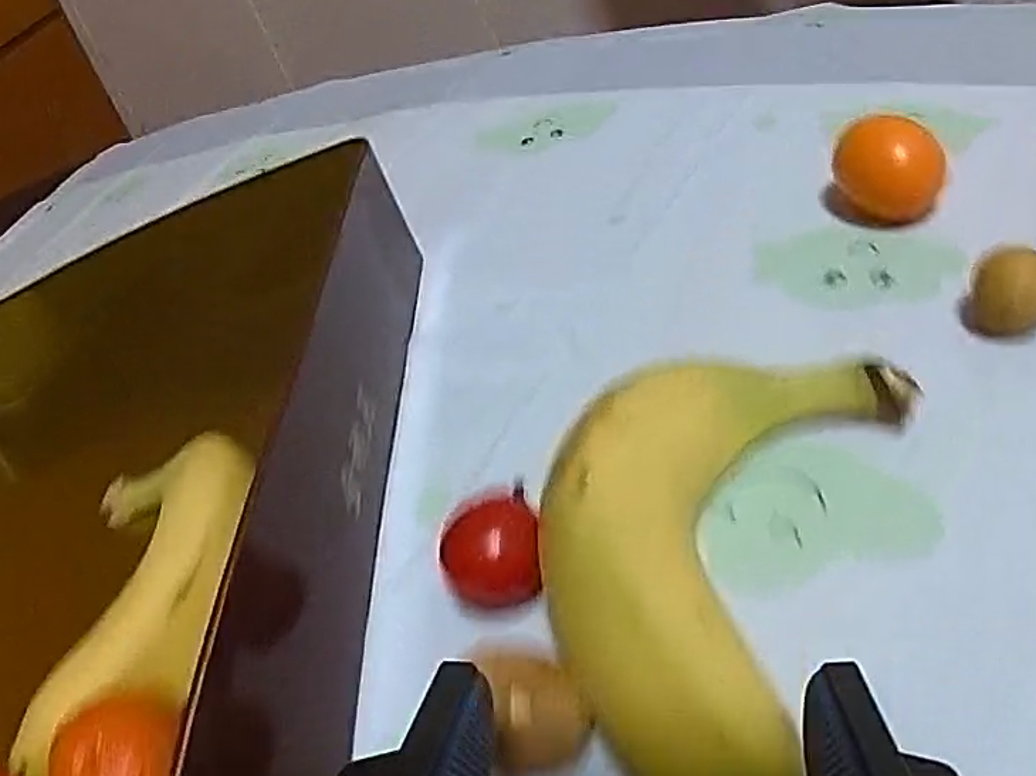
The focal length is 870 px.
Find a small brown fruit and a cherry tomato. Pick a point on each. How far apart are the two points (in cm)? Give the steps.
Small brown fruit: at (541, 710), depth ≈ 15.7 cm
Cherry tomato: at (491, 546), depth ≈ 19.0 cm
Offset across the image ≈ 3.1 cm
Depth offset = 19.0 − 15.7 = 3.3 cm
Straight-line distance = √(offset across the image² + depth offset²) = √(3.1² + 3.3²) = 4.5 cm
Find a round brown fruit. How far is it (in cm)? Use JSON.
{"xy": [1014, 291], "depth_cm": 21.5}
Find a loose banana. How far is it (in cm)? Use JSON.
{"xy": [666, 582], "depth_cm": 16.0}
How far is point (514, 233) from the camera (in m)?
0.327
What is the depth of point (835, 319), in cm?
24.7
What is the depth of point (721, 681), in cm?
14.3
